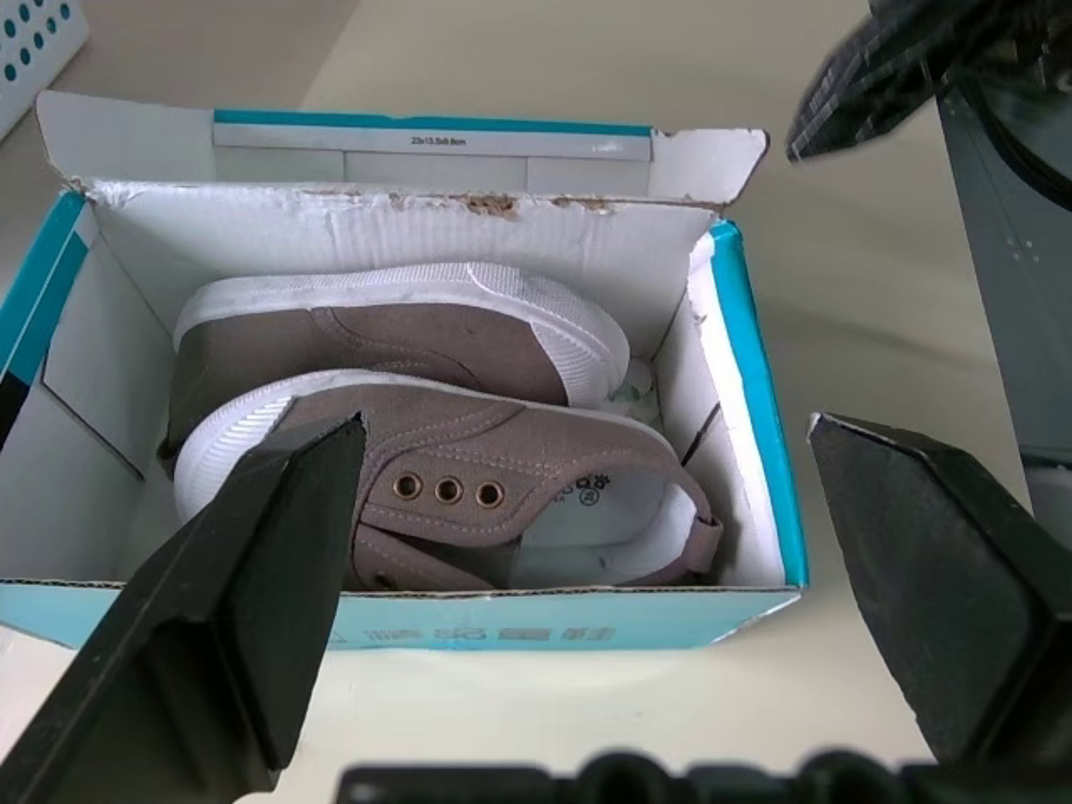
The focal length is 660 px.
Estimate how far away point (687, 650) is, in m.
0.193
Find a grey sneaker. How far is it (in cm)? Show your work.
Location: (486, 327)
Edges: (172, 375), (609, 315)
Size in pixels = √((609 − 172)² + (375 − 315)²) = 441 px
Real size ≈ 12.7 cm
Distance from the camera = focal length × real size ÷ size in pixels = 660 × 12.7 ÷ 441 = 19.0 cm
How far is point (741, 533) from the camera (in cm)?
16.2
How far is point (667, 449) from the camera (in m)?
0.179
